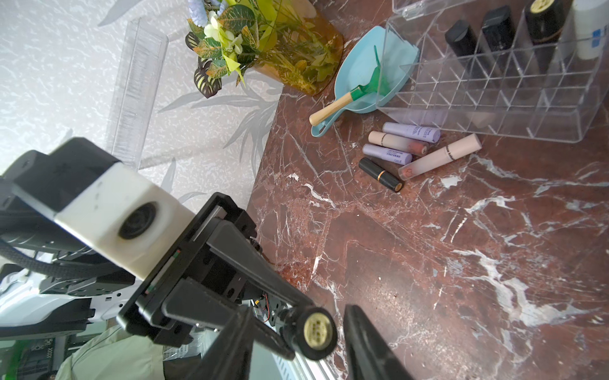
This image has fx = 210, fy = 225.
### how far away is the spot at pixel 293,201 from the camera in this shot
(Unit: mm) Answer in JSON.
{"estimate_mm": 532}

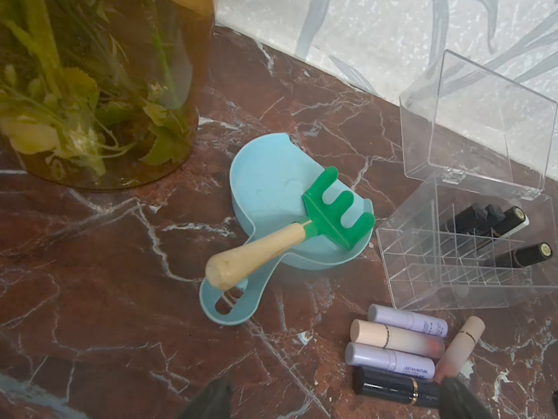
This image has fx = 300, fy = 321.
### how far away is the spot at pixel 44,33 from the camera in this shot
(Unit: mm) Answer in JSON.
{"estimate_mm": 193}

